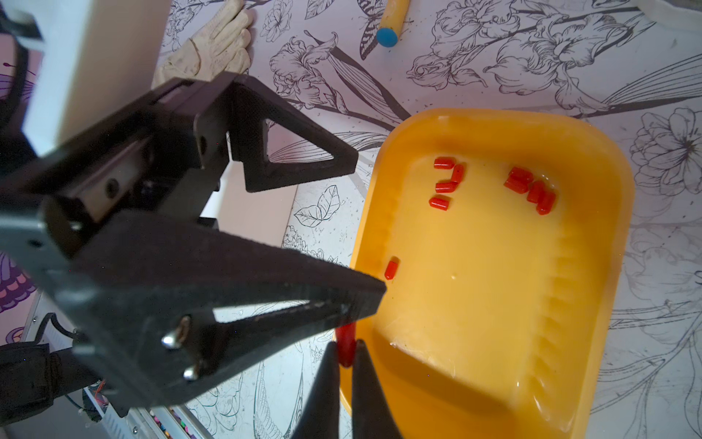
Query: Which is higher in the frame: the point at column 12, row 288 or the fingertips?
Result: The point at column 12, row 288
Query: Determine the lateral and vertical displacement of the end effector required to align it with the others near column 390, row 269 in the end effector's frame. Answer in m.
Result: Right 0.046m, down 0.073m
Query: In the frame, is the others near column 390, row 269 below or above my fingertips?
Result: Above
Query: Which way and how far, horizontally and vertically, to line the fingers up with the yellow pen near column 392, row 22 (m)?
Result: Right 0.050m, up 0.143m
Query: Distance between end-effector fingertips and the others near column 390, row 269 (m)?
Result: 0.167m
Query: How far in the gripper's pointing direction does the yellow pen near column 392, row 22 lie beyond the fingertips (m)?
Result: 0.266m
